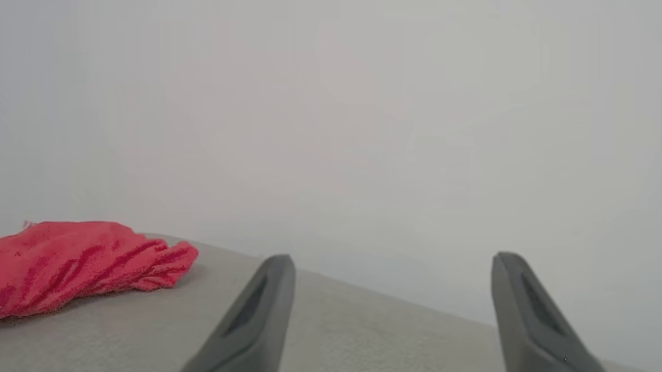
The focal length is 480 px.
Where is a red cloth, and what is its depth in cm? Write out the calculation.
Position in the image: (58, 262)
Opposite edges: (8, 237), (28, 315)
Span in the image = √((28 − 8)² + (315 − 237)²) = 81 px
Real span ≈ 7.6 cm
Distance = focal length × real span / span in the image = 480 × 7.6 / 81 = 45.0 cm
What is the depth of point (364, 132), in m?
0.62
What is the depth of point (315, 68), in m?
0.62
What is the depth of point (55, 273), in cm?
43.6
